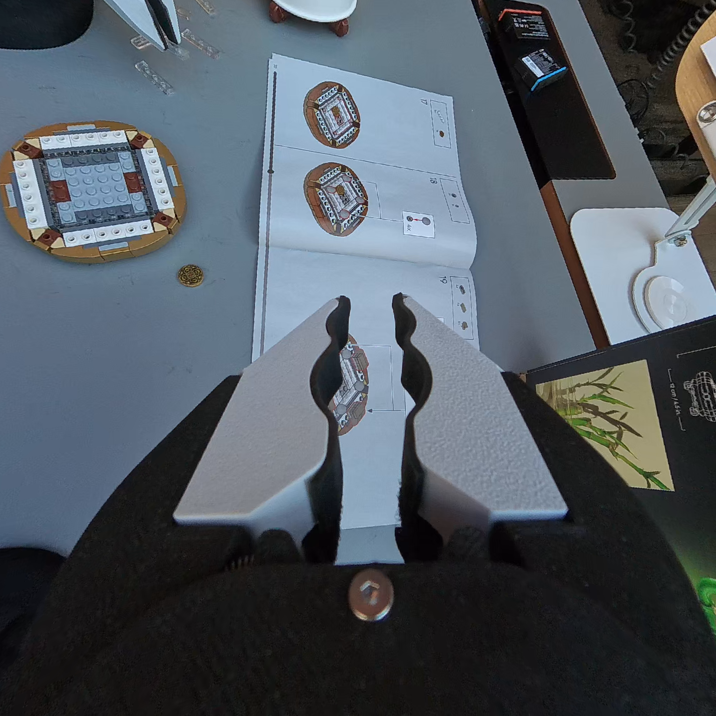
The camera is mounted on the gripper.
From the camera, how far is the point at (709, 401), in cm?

16.0 centimetres

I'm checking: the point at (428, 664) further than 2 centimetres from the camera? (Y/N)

Y

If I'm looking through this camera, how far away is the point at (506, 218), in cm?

34.1 centimetres

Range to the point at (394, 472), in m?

0.266 metres

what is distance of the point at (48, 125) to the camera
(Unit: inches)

9.7 inches

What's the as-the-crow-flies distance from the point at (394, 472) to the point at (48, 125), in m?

0.325 metres

